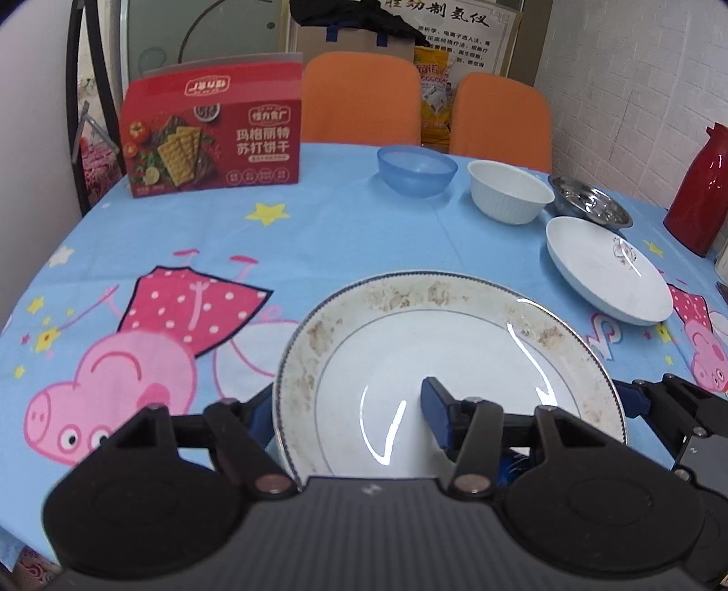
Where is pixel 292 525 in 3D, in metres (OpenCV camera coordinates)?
(-0.014, 0.039, 0.048)

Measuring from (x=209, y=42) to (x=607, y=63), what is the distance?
1.52 meters

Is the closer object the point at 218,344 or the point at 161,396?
the point at 161,396

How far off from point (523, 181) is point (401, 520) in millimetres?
454

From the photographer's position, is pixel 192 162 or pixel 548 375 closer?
pixel 548 375

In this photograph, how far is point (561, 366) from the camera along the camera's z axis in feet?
0.56

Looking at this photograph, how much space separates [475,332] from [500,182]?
0.31 m

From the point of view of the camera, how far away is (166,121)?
0.955 ft

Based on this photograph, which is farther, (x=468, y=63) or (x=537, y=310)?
(x=468, y=63)

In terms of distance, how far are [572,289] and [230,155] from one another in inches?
15.94

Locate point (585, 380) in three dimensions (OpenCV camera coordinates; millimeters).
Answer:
(117, 44, 160)

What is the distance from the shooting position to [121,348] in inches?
7.57

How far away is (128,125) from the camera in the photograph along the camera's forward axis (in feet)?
0.91

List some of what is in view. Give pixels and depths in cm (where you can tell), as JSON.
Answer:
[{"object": "red cracker box", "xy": [209, 132], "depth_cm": 31.8}, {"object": "blue cartoon tablecloth", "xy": [319, 237], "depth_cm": 31.4}, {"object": "red thermos", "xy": [699, 187]}, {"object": "steel bowl", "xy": [589, 207]}, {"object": "blue bowl", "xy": [417, 171]}, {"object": "smaller white plate", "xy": [605, 268], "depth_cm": 34.4}]

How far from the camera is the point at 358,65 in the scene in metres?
0.77

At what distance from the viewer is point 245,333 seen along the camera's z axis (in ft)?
0.72

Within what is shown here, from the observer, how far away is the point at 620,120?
2.391ft

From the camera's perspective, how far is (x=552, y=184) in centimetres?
40.4
